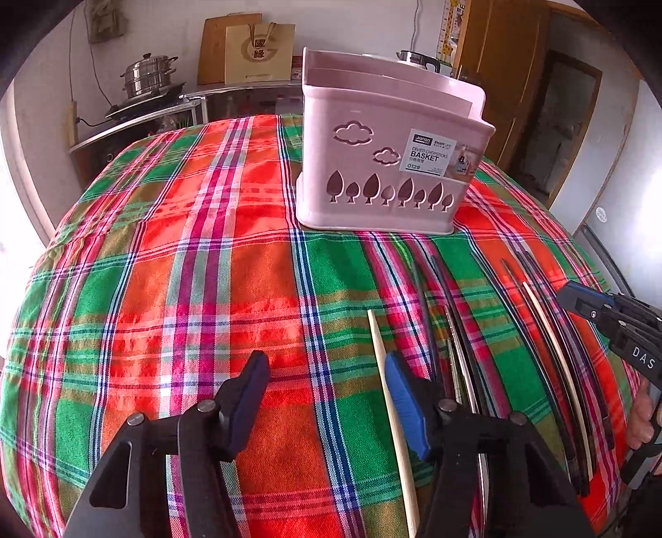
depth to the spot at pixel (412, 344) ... 141 millimeters.
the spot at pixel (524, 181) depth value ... 2420 millimeters.
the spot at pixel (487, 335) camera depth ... 149 millimeters.
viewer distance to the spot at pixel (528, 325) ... 156 millimeters.
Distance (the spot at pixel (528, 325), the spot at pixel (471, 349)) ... 72 millimeters.
